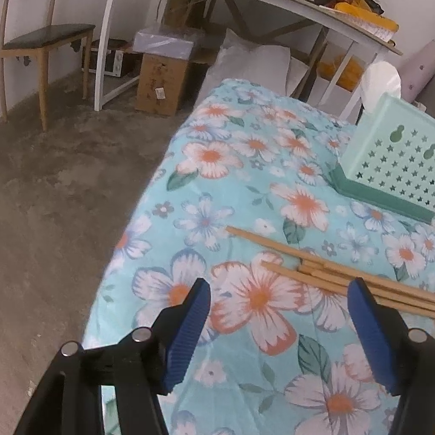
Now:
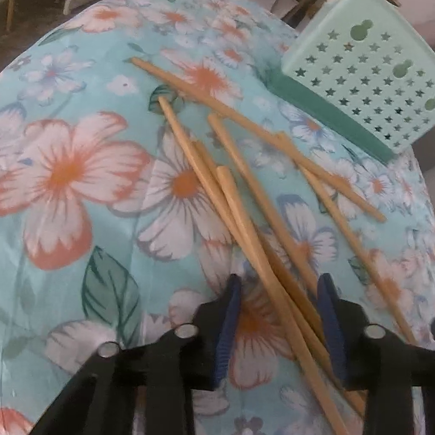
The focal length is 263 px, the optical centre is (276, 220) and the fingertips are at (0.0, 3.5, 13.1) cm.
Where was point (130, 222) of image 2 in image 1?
[310, 316]
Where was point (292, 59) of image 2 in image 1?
[352, 167]
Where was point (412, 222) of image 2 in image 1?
out of view
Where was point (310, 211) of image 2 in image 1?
[393, 282]
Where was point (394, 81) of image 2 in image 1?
[425, 162]
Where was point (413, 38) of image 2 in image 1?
[434, 126]
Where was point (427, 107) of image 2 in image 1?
out of view
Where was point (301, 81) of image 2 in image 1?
[361, 181]
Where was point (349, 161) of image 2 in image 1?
[406, 234]
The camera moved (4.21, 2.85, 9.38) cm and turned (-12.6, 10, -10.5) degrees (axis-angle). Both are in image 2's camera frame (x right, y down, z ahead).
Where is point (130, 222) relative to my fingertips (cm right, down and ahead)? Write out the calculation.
In image 1: (310, 316)
Lens distortion: too large to triangulate
Depth by eye ~ 9.4 cm
Right of the camera ~ -5.9 cm
Down from the camera ~ 0.1 cm
Offset = (right, down, depth) - fingertips = (-5.9, 0.1, 9.4) - (0.0, 3.5, 13.1) = (-5.9, -3.4, -3.7) cm
Is that point where the fingertips would close? no
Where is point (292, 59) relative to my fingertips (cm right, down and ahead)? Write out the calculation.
In image 1: (352, 167)
Lens distortion: too large to triangulate
Depth by eye ~ 20.8 cm
Right of the camera ~ 1.5 cm
Down from the camera ~ -14.7 cm
Offset = (right, down, depth) - fingertips = (1.5, -14.7, 20.8) - (0.0, 3.5, 13.1) = (1.5, -18.2, 7.7) cm
Is that point where the fingertips would close? no
